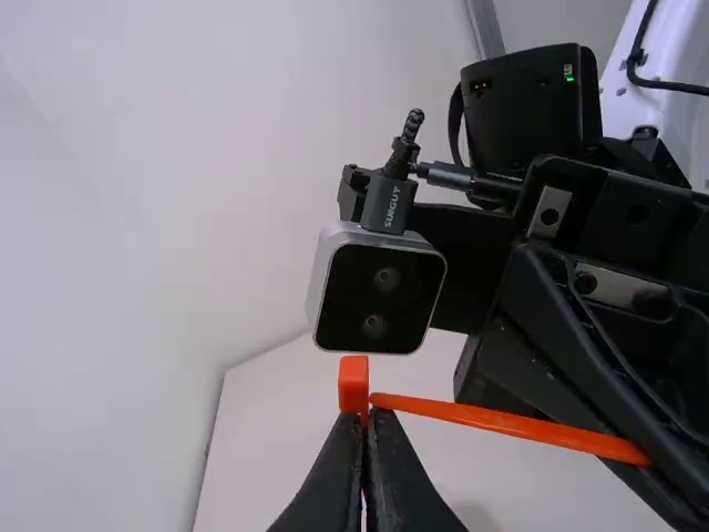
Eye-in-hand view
[request] Point 317,19 is how far from the camera, in m? Reply in plain English.
[reply] Roughly 0.789 m from the viewpoint.
[request] Pick the nearer of point 363,398 and point 509,329. Reply in plain English.
[reply] Pretty sure it's point 363,398.
[request] Point 556,304 is how far from the camera, in m? Reply in plain English.
[reply] I'd say 0.117 m.
[request] What's the spatial distance between point 556,304 and point 598,31, in m? Reply in plain English.
[reply] Approximately 0.983 m.
